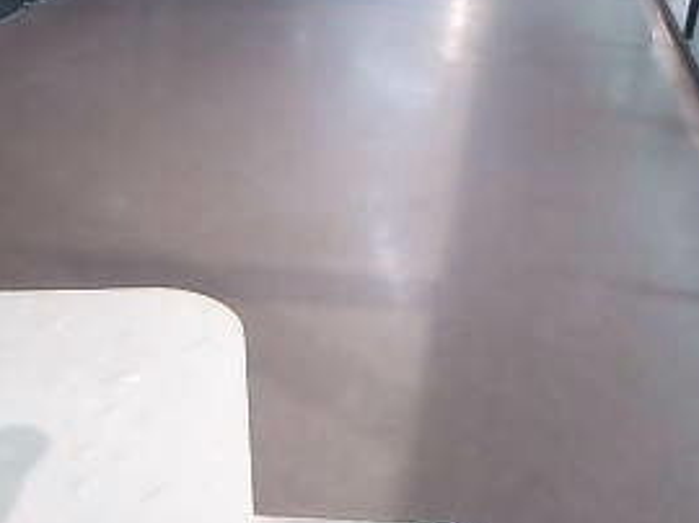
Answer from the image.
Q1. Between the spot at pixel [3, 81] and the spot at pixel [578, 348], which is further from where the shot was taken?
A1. The spot at pixel [3, 81] sits farther back.

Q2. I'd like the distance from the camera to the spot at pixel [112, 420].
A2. The spot at pixel [112, 420] sits about 59 centimetres away.

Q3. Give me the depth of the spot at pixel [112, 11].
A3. It's 380 centimetres away.

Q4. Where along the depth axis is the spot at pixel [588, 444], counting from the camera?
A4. The spot at pixel [588, 444] sits about 187 centimetres away.

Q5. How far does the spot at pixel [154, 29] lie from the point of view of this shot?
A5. That's 365 centimetres.

